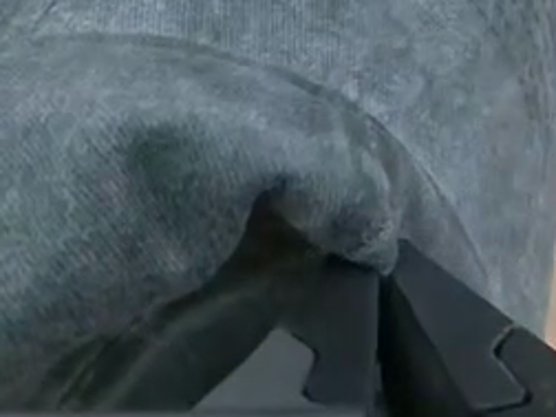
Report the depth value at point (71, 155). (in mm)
94
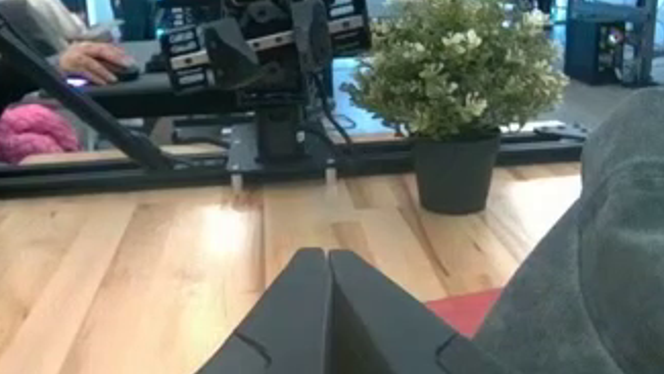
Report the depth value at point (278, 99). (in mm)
738
